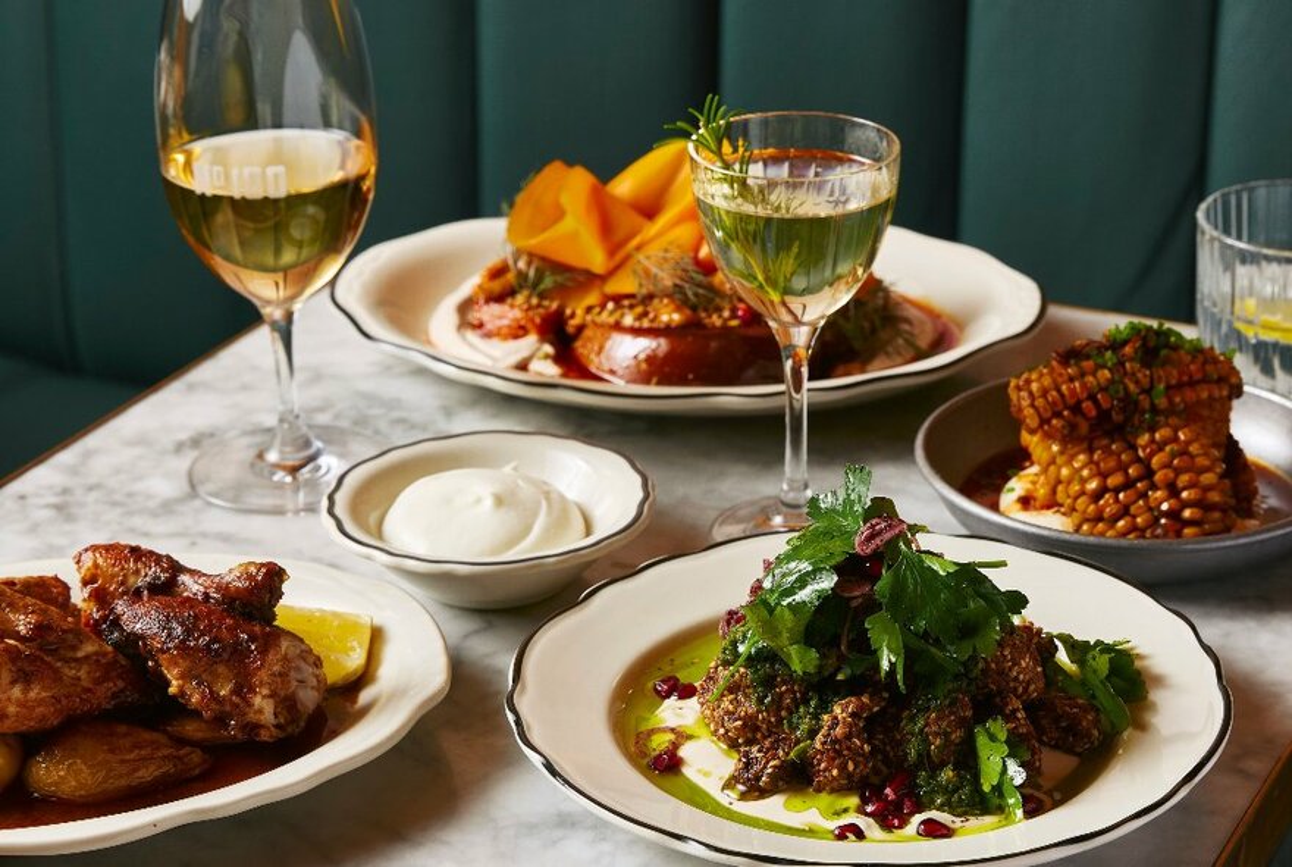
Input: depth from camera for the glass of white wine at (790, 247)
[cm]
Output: 88.7 cm
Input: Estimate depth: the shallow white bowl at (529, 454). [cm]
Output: 95.9 cm
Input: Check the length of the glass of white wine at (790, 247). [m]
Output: 0.145 m
